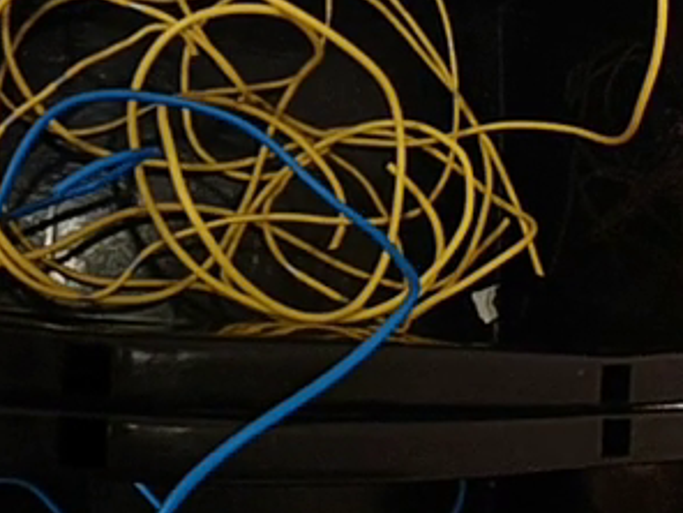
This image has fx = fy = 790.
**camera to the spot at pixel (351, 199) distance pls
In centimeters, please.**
19.4 cm

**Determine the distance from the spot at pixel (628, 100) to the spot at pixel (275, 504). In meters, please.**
0.126 m

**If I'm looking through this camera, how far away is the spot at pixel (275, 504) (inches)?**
7.3 in

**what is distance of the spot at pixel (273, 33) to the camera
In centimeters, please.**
19.3 cm

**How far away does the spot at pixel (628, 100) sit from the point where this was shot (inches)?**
6.7 in

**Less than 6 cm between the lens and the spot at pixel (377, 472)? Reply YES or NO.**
NO

